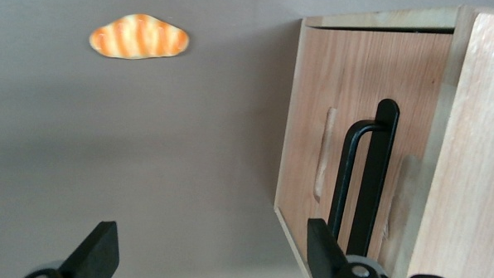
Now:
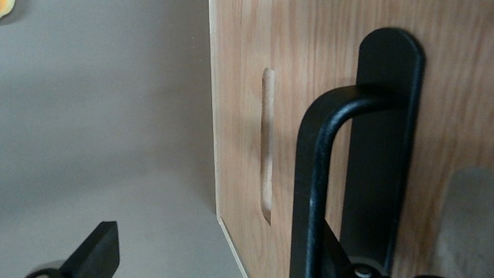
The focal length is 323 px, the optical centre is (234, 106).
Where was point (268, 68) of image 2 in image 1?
[331, 107]
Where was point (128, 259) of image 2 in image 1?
[208, 222]
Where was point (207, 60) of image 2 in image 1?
[288, 95]
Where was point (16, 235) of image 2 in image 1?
[147, 186]
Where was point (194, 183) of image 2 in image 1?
[263, 178]
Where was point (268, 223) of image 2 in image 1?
[318, 202]
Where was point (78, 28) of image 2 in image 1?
[215, 64]
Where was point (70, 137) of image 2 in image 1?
[194, 129]
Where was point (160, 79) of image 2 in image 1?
[256, 102]
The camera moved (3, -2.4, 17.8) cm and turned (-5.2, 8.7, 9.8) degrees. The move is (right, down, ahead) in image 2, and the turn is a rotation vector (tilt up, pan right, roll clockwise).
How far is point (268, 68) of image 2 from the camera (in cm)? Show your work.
In image 1: (331, 107)
Lens distortion: small
With the camera's turn undone = (331, 107) rotated by (5.2, -8.7, -9.8) degrees = (276, 66)
Parallax in x = 276 - 268 = 8 px, too small to triangulate
Depth: about 22.2 cm
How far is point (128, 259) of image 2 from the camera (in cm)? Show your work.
In image 1: (208, 222)
Lens distortion: small
With the camera's turn undone = (208, 222) rotated by (5.2, -8.7, -9.8) degrees = (177, 199)
Parallax in y = 199 - 259 = -60 px
Pixels from centre = 199 - 106 = 93 px
Depth = (focal length * move down - pixels from centre * move ahead) / parallax = (323 * (-2.4) - 93 * 17.8) / (-60) = (-775.2 - 1655.4) / (-60) = -2430.6 / (-60) = 40.5 cm
